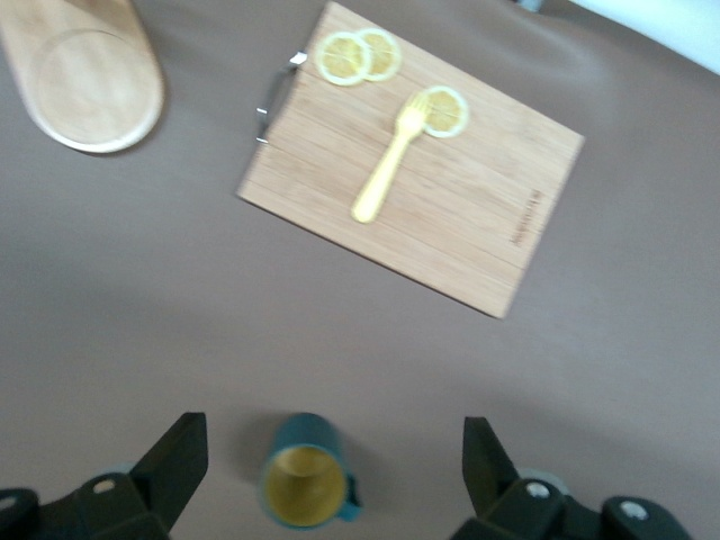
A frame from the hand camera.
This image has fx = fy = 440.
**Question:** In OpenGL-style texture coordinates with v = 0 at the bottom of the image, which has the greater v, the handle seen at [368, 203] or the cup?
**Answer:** the handle

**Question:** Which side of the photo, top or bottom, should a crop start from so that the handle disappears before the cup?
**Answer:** top

